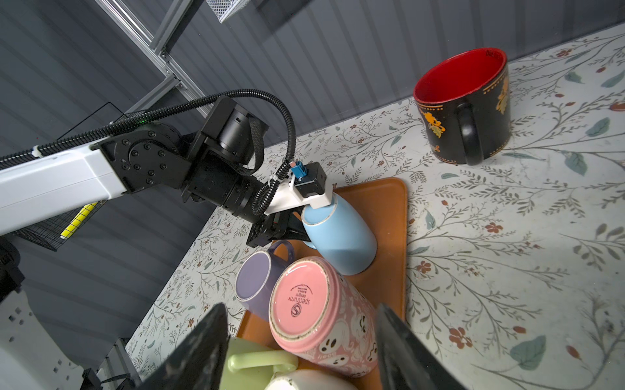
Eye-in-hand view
### Would the blue mug at x=341, y=236 lead if the pink mug at x=322, y=316 and the blue mug at x=341, y=236 got reeled in toward the camera together?
No.

### If the black mug at x=452, y=107 and the pink mug at x=322, y=316 swapped places, on which side of the pink mug at x=322, y=316 would the black mug at x=452, y=107 then be in the image, left or right?
Left.

